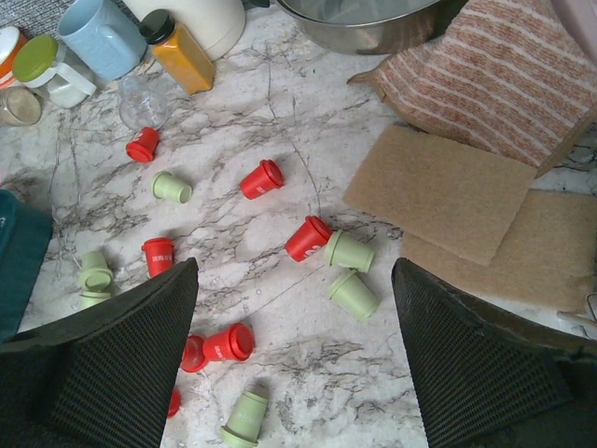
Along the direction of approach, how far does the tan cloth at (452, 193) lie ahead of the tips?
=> about 154mm
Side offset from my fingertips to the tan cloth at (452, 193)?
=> 144mm right
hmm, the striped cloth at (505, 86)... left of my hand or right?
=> right
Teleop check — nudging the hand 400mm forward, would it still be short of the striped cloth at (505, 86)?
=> no
